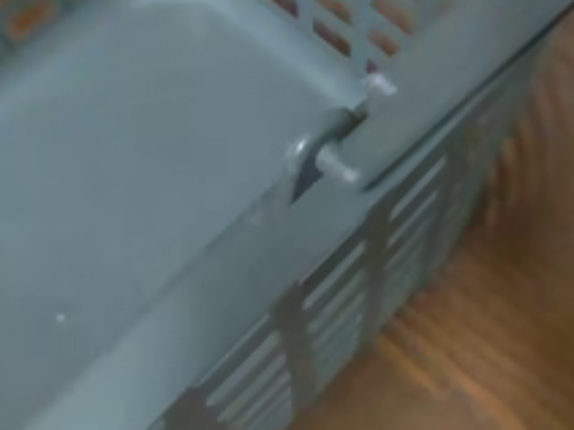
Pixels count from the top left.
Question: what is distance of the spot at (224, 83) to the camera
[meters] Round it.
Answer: 0.48

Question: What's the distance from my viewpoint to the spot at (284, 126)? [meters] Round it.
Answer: 0.47

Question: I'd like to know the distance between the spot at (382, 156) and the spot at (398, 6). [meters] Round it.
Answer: 0.25

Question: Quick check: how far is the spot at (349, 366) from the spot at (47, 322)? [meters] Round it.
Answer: 0.14

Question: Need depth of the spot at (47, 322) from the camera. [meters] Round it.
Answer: 0.43

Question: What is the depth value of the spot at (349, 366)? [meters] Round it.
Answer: 0.43

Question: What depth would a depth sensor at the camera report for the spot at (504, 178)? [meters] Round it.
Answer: 0.46

